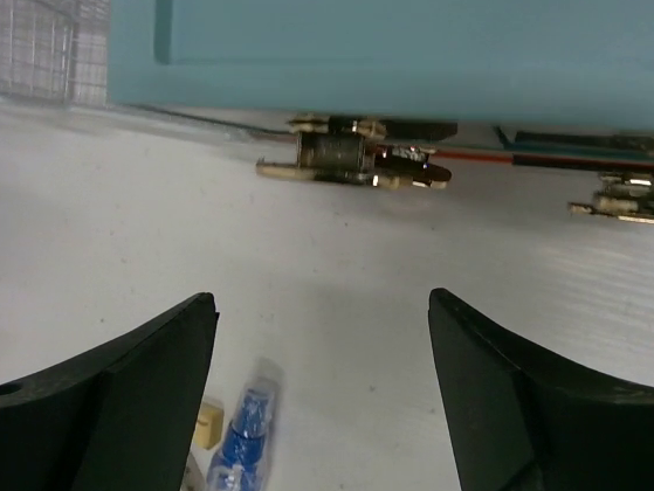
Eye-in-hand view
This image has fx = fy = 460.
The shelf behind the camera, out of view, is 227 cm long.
**What's the z-distance of point (293, 401) from the camera?**
26.6 centimeters.

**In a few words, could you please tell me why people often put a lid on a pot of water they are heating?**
To make it boil faster

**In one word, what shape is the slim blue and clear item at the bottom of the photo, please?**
Cylindrical

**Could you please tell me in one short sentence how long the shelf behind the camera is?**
The shelf behind the camera is 227 cm long.

**Is the camera closer to point (91, 488) than to point (391, 488)?**
Yes.

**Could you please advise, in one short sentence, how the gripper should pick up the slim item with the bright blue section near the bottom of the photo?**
Close the fingers gently around its sides so that it isn't crushed or sent rolling.

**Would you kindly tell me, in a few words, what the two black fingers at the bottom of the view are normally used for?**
Gripping and holding objects

**Which is the more faraway one, point (389, 391) or the spot at (371, 27)?**
Point (389, 391).

